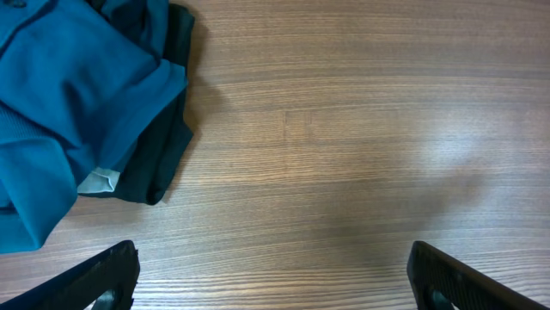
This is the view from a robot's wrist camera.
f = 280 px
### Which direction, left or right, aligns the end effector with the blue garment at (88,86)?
Left

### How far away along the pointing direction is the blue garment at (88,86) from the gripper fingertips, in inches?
About 6.2 inches

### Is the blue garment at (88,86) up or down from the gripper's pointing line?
Up

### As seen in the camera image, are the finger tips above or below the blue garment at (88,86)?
Below

